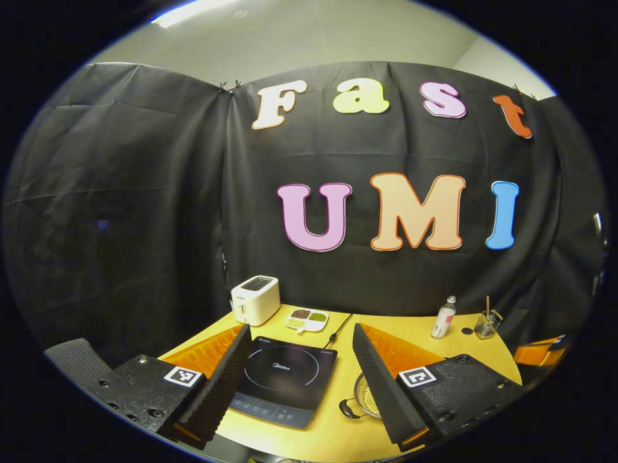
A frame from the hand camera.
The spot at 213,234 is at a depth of 36.7in.
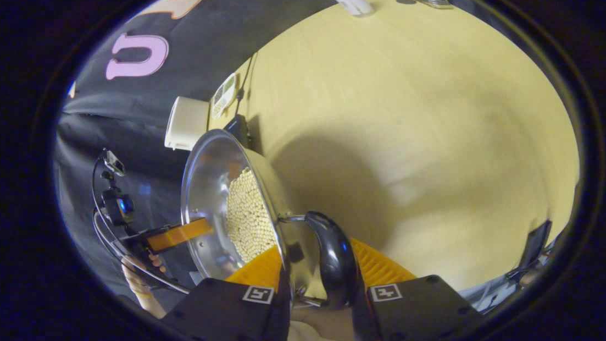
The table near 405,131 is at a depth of 7.8in.
